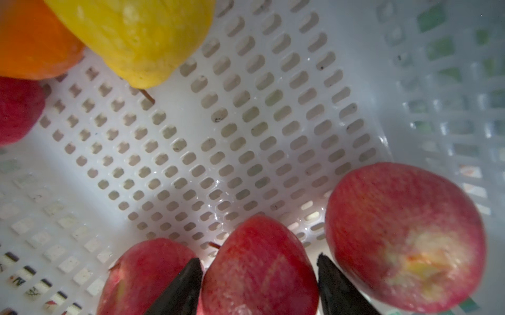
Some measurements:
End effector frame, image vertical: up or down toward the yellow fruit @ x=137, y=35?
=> Up from the camera's view.
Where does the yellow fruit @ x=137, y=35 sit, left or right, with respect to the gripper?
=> Hmm, left.
